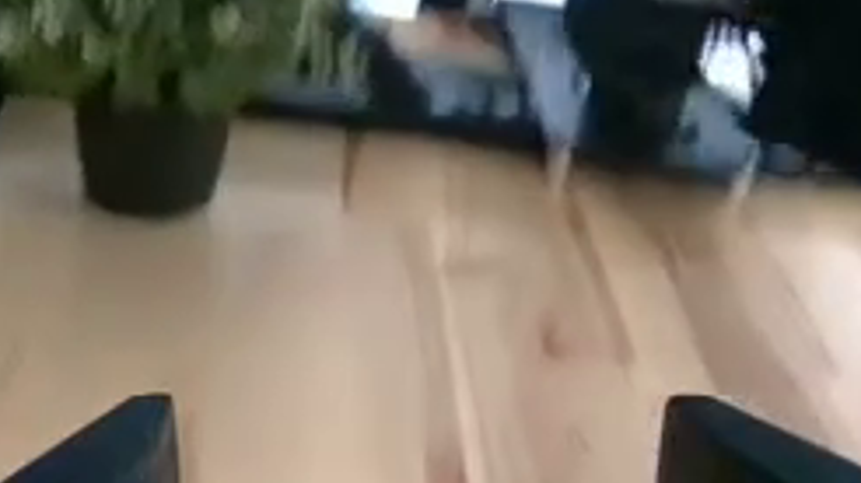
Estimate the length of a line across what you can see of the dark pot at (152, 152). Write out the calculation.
Actual span: about 6.4 cm
Edge pixels: (79, 149), (217, 173)
Apparent span = sqrt((217 - 79)^2 + (173 - 149)^2) = 140 px
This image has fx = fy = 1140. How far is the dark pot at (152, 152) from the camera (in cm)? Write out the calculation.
Depth = focal length * actual span / apparent span = 1140 * 6.4 / 140 = 52.1 cm
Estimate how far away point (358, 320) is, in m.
0.501
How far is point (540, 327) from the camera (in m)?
0.515
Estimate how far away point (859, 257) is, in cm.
60.3
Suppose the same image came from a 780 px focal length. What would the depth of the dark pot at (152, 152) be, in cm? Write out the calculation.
Depth = focal length * actual span / apparent span = 780 * 6.4 / 140 = 35.7 cm
